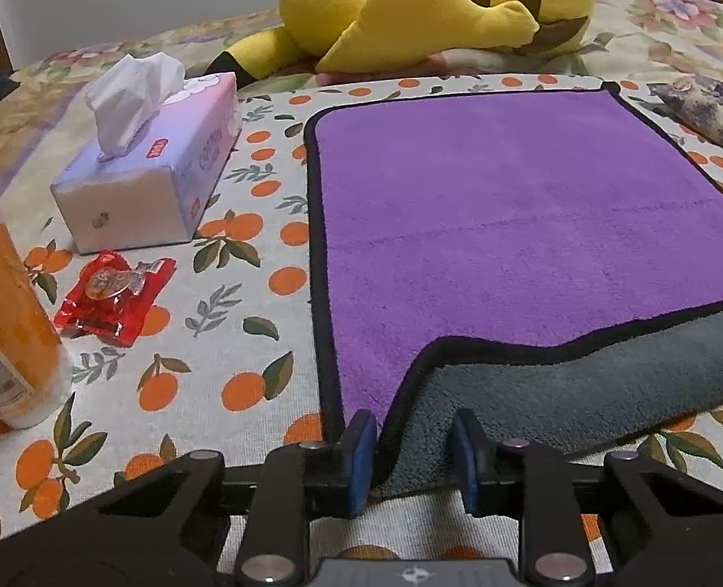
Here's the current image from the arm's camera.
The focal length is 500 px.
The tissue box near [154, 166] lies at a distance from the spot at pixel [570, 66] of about 51.5 centimeters.
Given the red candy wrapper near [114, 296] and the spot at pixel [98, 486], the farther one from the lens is the red candy wrapper near [114, 296].
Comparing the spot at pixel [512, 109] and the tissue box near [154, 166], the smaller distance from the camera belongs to the tissue box near [154, 166].
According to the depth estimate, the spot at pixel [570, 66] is 53.8 centimeters from the camera.
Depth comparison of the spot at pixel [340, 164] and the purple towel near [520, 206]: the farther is the spot at pixel [340, 164].
